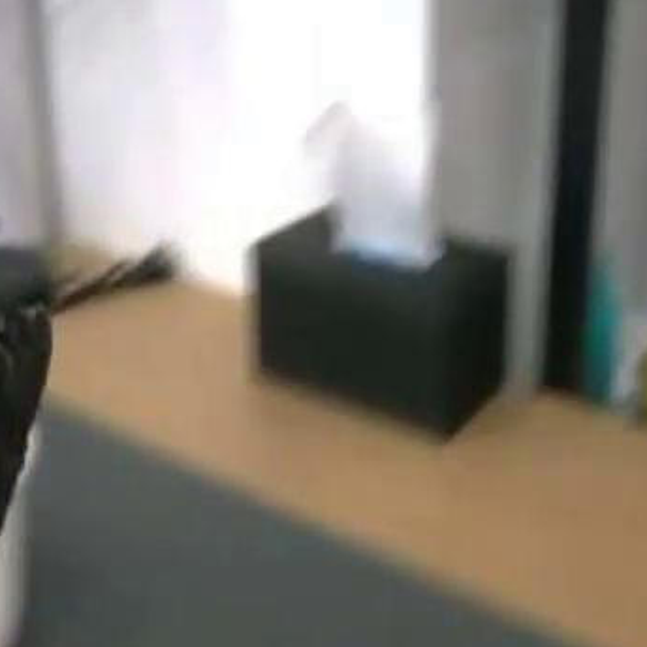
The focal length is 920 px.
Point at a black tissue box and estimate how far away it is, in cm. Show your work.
Location: (405, 343)
Endpoints: (258, 295), (505, 350)
Apparent span = sqrt((505 - 258)^2 + (350 - 295)^2) = 253 px
Real span: about 22.0 cm
Depth = focal length * real span / apparent span = 920 * 22.0 / 253 = 80.0 cm
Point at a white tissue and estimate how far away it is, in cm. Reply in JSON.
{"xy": [380, 158], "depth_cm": 76.5}
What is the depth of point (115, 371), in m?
0.856
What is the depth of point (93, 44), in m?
1.057
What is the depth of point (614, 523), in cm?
65.5
